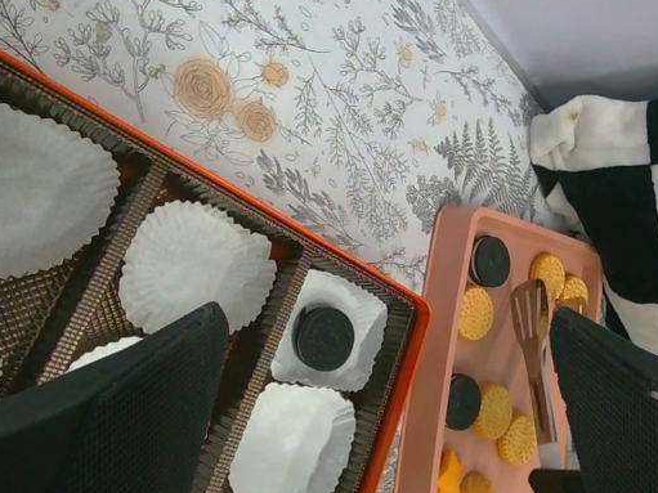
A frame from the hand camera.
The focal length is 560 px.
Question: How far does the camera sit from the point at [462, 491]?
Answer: 18.2 inches

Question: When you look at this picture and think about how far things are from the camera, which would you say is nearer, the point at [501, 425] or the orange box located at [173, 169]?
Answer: the orange box located at [173, 169]

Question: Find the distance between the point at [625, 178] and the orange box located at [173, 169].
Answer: 16.2 inches

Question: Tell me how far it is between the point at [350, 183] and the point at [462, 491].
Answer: 10.9 inches

